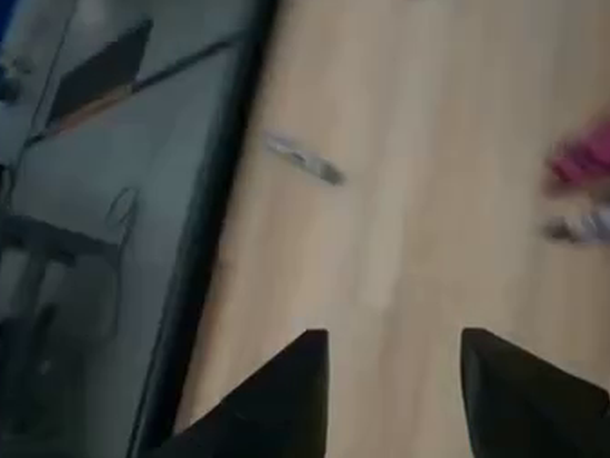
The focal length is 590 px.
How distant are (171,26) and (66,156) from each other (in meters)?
1.210

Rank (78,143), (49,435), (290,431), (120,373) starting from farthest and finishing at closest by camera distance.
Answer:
(78,143) → (49,435) → (120,373) → (290,431)

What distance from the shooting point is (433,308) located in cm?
24.1

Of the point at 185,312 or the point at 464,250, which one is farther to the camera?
the point at 185,312

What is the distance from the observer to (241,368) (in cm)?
33.1

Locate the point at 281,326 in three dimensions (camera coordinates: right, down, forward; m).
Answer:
(-0.012, 0.053, 0.316)

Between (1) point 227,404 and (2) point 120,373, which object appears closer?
(1) point 227,404

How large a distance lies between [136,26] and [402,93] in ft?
12.281

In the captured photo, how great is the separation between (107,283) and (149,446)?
2522 mm

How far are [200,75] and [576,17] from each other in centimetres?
265.0

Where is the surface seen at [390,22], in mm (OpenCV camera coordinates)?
(48, -115, 330)

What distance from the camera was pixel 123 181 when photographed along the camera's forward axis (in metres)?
2.999

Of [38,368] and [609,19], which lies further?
[38,368]

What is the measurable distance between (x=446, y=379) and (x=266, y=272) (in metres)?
0.143

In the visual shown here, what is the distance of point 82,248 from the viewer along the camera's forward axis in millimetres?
2617

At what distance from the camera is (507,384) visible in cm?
7.9

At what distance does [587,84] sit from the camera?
0.220 meters

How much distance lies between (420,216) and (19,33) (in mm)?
4675

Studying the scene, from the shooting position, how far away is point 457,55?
0.920 feet

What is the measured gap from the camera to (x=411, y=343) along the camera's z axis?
0.244 meters

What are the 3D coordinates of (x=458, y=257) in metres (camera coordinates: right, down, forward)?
(0.064, 0.012, 0.239)

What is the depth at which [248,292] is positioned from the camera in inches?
13.74

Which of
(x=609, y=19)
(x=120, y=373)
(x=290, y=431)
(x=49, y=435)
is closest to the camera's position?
(x=290, y=431)
